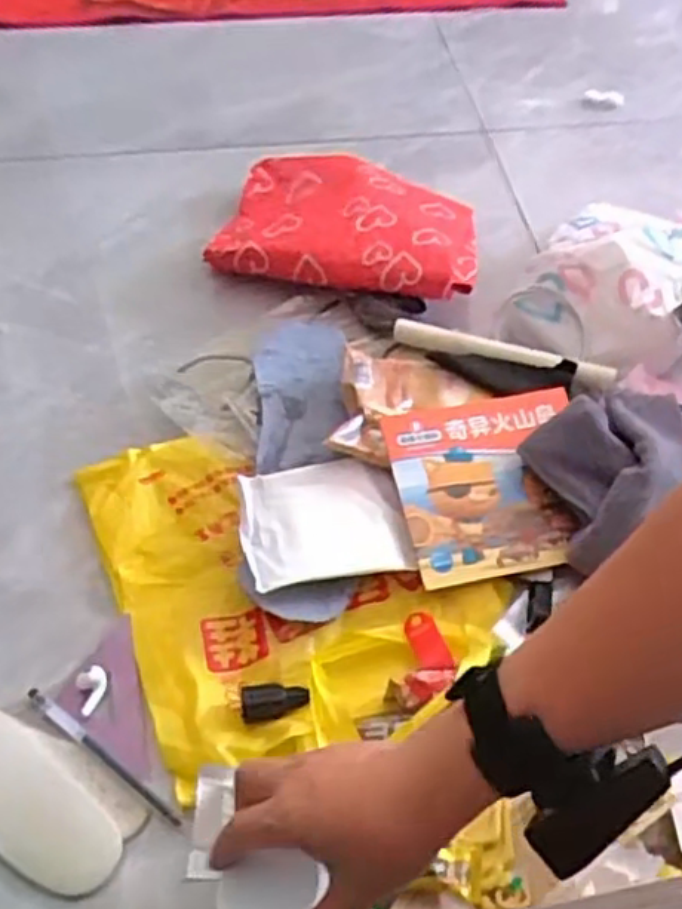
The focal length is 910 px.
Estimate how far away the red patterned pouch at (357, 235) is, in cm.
88.8
